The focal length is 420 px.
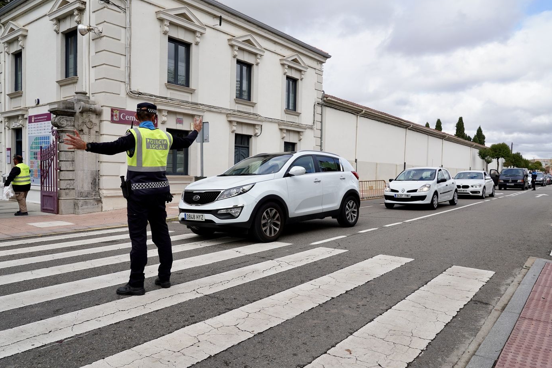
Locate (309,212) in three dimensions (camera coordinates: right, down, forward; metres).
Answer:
(0.70, 0.61, 8.75)

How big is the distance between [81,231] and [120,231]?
3.16ft

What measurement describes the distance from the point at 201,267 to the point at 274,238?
88.9 inches

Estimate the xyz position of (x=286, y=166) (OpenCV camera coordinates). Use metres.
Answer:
(0.20, -0.34, 8.40)

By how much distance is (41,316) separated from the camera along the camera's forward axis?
3.98m

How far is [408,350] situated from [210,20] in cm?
1628

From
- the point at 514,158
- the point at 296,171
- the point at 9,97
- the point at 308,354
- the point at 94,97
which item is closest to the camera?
the point at 308,354

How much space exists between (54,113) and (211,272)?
9.80 metres

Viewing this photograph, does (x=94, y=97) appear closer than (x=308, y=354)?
No

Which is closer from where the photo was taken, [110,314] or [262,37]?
[110,314]

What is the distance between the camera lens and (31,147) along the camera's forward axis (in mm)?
16471

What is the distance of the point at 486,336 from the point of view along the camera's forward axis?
11.9 ft

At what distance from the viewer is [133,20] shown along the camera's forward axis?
1422cm

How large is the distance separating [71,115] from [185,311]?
1093cm

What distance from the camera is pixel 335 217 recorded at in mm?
9848

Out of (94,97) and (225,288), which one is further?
(94,97)

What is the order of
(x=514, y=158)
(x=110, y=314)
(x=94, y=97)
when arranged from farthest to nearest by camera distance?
(x=514, y=158) → (x=94, y=97) → (x=110, y=314)

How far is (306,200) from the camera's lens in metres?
8.63

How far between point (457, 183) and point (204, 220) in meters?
18.9

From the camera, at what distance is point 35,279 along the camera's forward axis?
17.3 feet

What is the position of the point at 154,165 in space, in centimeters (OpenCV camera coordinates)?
(-137, -21, 470)

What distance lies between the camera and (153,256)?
21.7ft

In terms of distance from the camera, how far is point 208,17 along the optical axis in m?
16.9
